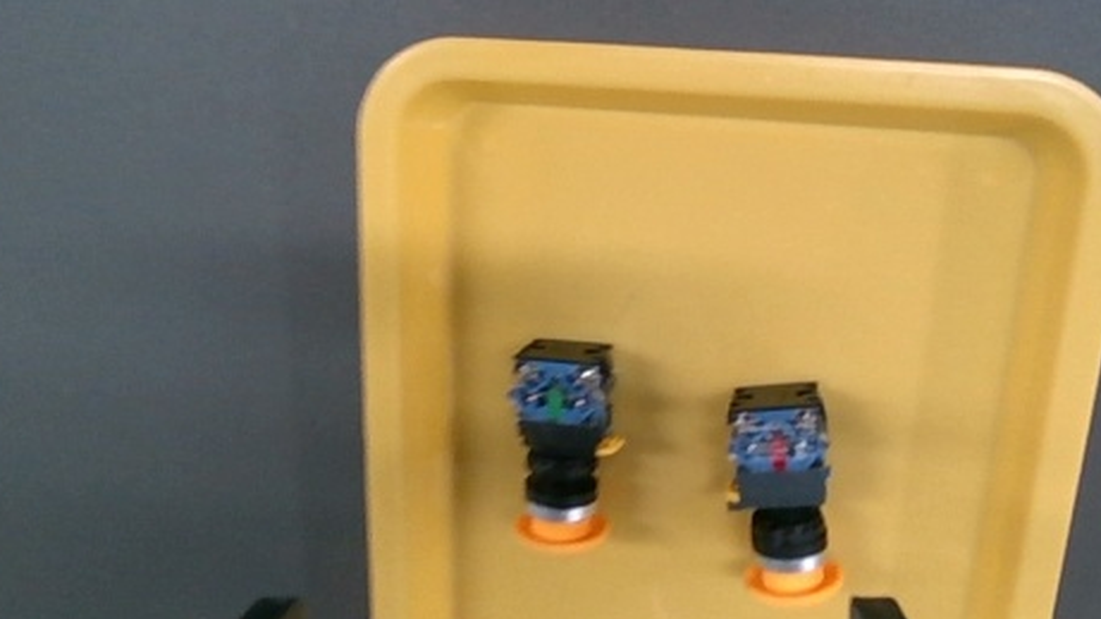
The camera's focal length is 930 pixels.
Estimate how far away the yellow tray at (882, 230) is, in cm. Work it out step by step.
Real span ≈ 26.6 cm
Opposite edges: (366, 441), (1077, 481)
Span in the image = √((1077 − 366)² + (481 − 441)²) = 712 px
Depth = focal length × real span / span in the image = 930 × 26.6 / 712 = 34.7 cm
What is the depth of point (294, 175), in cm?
38.2
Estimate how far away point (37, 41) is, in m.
0.390
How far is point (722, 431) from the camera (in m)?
0.371
